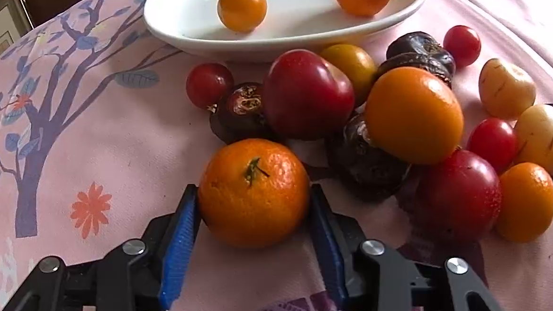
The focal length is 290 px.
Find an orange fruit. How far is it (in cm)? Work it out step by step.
Pixel: (255, 184)
Edges: (198, 193), (309, 193)
Size in pixels = 309 - 198 = 111 px
Real size ≈ 4.2 cm
Distance from the camera = focal length * real size / size in pixels = 290 * 4.2 / 111 = 11.0 cm
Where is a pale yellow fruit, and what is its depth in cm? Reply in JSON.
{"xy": [497, 74], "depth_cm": 12.4}
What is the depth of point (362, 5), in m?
0.193
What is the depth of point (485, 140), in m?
0.106
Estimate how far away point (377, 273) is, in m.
0.066
